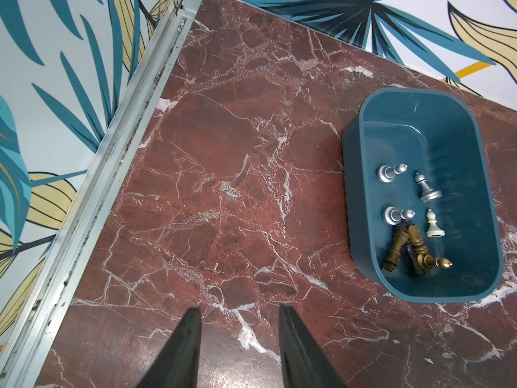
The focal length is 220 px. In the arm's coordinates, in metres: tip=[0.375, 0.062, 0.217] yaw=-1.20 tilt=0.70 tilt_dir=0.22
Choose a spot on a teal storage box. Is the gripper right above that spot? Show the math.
Teal storage box: pixel (415, 127)
Spot straight below the gripper: (220, 268)
Gap right in the picture ≈ 0.300 m
Gap up in the picture ≈ 0.197 m
Picture right, in the arm's axes = (cos(yaw), sin(yaw)) = (cos(-1.20), sin(-1.20)) = (0.362, -0.932)
Picture up, in the arm's axes = (-sin(yaw), cos(yaw)) = (0.932, 0.362)
Move = gap right * picture right + gap up * picture up = 0.300 * (0.362, -0.932) + 0.197 * (0.932, 0.362) = (0.292, -0.208) m
Goal = tip + move = (0.375, 0.062) + (0.292, -0.208) = (0.667, -0.146) m
Length of the move = sqrt(0.292^2 + (-0.208)^2) = 0.359 m
Lined up (within 0.02 m)? 0.359 >= 0.02, so no
